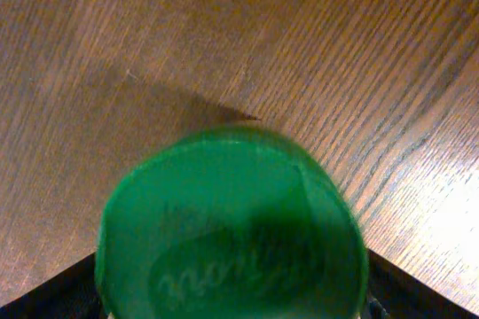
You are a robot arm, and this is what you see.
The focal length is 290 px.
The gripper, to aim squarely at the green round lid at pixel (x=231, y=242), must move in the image up.
